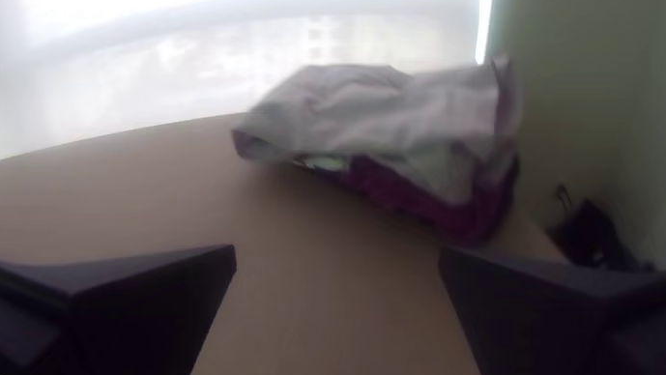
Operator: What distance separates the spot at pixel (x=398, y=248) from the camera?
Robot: 312 millimetres
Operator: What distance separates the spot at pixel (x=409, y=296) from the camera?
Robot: 277 millimetres
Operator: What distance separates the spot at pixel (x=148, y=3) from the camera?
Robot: 544 millimetres
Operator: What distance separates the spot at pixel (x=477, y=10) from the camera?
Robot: 638 millimetres
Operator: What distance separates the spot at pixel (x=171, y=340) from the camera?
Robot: 67 millimetres
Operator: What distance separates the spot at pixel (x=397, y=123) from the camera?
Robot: 276 millimetres
